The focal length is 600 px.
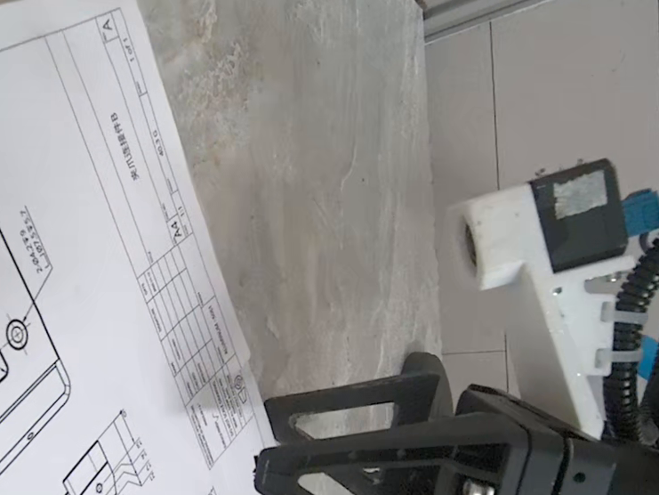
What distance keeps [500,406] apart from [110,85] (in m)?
0.18

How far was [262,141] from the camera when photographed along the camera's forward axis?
31.9cm

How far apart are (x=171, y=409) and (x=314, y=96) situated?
0.22 metres

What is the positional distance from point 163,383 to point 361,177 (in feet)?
0.88

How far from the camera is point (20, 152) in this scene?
0.541 ft

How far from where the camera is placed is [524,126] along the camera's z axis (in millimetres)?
690

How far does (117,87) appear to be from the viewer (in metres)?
0.21

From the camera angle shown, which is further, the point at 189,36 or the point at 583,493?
the point at 189,36

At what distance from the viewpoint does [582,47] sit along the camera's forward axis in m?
0.68

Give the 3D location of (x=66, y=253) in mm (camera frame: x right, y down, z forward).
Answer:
(-82, 0, 176)

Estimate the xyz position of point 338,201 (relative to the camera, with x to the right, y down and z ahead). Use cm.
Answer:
(0.0, -2.4, 41.0)

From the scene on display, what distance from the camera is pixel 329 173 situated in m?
0.40

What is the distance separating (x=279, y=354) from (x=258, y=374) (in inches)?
0.97

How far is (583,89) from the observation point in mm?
677

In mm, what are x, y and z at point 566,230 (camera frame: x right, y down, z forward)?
(81, -2, 264)

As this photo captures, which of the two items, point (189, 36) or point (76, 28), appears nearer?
point (76, 28)

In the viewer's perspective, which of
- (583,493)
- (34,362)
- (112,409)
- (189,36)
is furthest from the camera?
(189,36)

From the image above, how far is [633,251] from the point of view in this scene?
305 millimetres

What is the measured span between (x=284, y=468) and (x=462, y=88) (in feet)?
1.81

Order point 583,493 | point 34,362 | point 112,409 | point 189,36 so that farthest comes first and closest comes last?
point 189,36
point 583,493
point 112,409
point 34,362

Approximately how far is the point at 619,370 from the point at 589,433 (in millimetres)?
24

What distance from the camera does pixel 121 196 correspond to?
0.20 metres

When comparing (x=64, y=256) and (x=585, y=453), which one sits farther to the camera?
(x=585, y=453)
